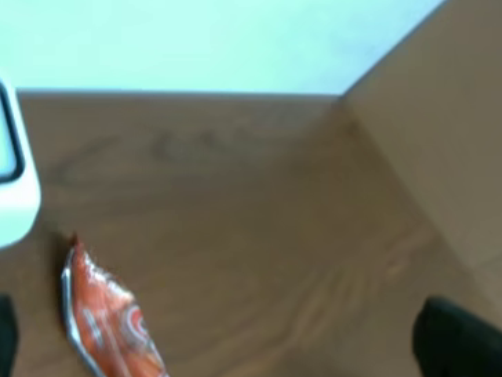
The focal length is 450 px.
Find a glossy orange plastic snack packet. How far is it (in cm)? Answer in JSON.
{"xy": [106, 332], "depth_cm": 33.1}
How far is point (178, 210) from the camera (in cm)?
49.0
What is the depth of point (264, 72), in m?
0.69
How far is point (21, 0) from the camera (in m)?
0.37
